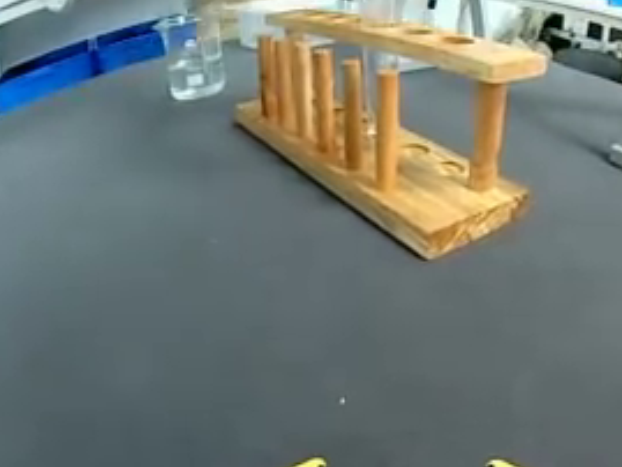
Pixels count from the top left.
What depth would a depth sensor at the camera report for the spot at (463, 313)?
Options: 26.3 centimeters | 17.9 centimeters
17.9 centimeters

Check whether the spot at (35, 461) lies at a greater depth than the spot at (17, 169).
Options: Yes | No
No

Which one is less deep in the scene, the spot at (3, 382) or the spot at (498, 47)?
Options: the spot at (3, 382) | the spot at (498, 47)
the spot at (3, 382)

